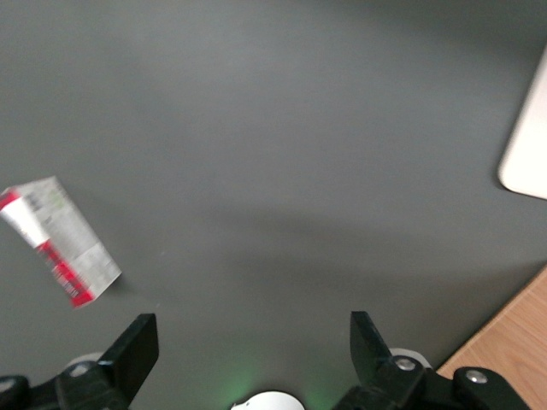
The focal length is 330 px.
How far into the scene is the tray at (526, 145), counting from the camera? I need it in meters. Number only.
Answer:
0.573
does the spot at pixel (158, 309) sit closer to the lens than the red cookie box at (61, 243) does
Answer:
no
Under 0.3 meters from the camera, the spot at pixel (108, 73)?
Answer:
no
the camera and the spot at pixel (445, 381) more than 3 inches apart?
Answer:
yes
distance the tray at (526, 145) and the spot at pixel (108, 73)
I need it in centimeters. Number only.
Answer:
72.0
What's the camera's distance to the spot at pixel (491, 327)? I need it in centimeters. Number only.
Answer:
64.6
